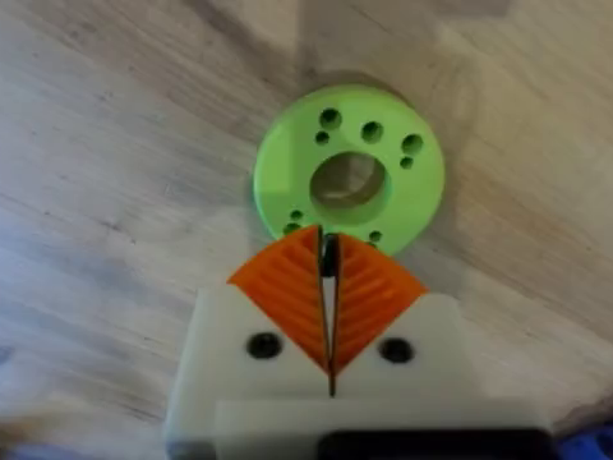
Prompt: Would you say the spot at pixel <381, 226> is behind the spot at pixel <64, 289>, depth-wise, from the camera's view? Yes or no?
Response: no

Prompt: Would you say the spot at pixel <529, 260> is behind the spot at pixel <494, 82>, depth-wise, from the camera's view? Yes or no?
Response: yes

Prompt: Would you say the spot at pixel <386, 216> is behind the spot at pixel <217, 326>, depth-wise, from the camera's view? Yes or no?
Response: yes

